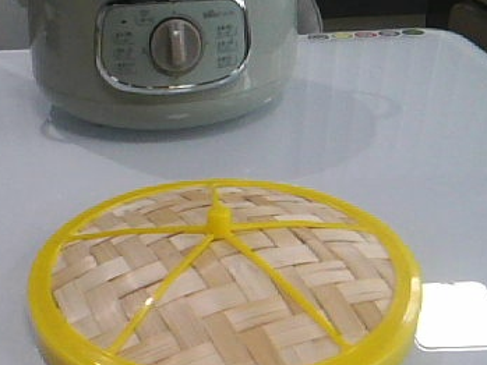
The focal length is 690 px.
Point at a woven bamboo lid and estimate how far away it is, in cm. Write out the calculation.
Pixel: (274, 293)
Edge pixels: (29, 291), (418, 310)
Size in pixels = sqrt((418 - 29)**2 + (310 - 291)**2) = 389 px
Physical size ~ 20.8 cm
Depth = focal length * physical size / size in pixels = 690 * 20.8 / 389 = 36.9 cm
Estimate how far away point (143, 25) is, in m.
0.524
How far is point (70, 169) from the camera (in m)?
0.558
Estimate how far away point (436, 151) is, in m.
0.558
